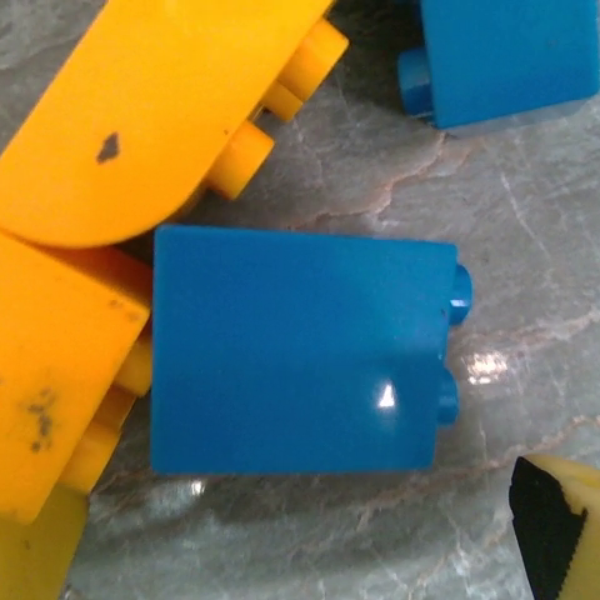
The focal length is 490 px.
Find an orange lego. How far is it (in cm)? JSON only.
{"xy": [140, 124], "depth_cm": 5.5}
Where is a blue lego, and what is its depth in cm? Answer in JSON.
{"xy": [299, 343], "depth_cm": 6.2}
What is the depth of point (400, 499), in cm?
10.4
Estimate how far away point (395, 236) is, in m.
0.09
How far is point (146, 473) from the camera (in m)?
0.10
